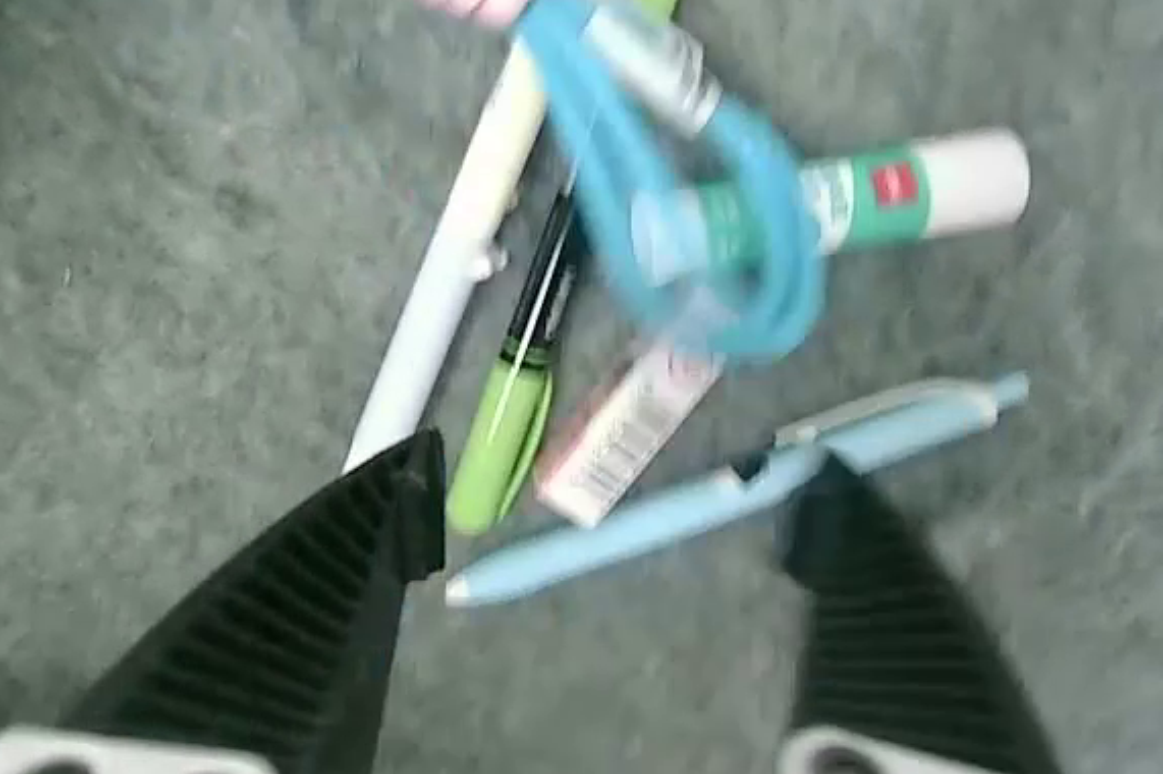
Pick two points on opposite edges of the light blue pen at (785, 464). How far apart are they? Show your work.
Actual span: about 14.7 cm
Edge pixels: (446, 591), (1024, 375)
Span in pixels = sqrt((1024 - 446)^2 + (591 - 375)^2) = 617 px
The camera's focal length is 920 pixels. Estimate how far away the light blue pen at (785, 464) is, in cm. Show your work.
Distance from the camera = focal length * actual span / span in pixels = 920 * 14.7 / 617 = 21.9 cm
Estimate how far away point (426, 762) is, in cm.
23.1
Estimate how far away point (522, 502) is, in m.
0.217
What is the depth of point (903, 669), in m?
0.086
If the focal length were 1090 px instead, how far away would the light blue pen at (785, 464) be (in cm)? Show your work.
Distance from the camera = focal length * actual span / span in pixels = 1090 * 14.7 / 617 = 26.0 cm
